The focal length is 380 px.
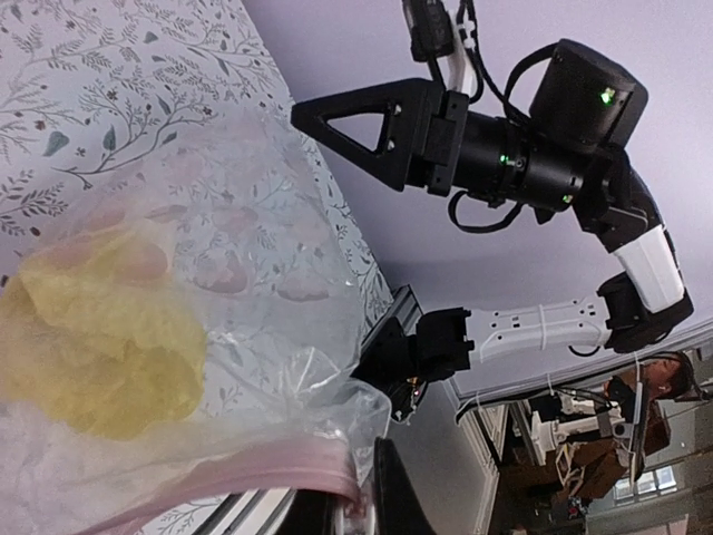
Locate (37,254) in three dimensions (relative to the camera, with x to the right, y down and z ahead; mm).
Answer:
(-244, -6, 224)

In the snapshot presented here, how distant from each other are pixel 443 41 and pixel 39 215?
0.330 metres

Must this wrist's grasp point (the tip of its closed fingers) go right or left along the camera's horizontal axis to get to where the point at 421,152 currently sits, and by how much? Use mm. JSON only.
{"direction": "right", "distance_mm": 39}

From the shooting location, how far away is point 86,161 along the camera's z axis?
0.929ft

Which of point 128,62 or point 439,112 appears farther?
point 128,62

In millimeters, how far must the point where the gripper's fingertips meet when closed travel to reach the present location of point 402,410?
510

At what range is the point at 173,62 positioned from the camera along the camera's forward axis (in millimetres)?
412

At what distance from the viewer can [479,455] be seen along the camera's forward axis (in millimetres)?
764

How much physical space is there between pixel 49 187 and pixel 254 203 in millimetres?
253

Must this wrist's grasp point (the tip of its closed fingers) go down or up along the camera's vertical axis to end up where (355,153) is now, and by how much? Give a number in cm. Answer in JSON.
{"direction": "up", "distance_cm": 11.5}

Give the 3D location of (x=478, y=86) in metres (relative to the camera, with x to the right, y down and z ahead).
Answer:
(0.082, -0.115, 0.221)

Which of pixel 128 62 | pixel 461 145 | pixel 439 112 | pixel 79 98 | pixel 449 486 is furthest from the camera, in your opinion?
pixel 449 486

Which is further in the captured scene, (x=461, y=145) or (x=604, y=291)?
(x=604, y=291)

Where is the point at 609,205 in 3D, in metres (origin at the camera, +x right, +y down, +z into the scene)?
(0.183, -0.040, 0.227)

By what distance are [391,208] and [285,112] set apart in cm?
25.8

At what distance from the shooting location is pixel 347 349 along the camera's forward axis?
50.5cm

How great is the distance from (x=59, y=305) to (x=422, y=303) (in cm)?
62.9

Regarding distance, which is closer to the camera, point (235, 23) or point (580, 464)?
point (235, 23)

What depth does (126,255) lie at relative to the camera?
0.291 meters

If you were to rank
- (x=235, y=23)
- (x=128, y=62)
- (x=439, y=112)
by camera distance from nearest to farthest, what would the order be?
(x=439, y=112) → (x=128, y=62) → (x=235, y=23)

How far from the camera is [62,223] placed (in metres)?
0.251

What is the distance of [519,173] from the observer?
235mm

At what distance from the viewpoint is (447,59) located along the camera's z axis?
0.218 meters

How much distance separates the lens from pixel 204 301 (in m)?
0.356

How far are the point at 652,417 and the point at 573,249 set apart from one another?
4.251 metres

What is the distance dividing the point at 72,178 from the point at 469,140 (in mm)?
324

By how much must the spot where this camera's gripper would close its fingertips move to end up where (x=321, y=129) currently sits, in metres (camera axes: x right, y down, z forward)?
(-0.019, -0.130, 0.120)
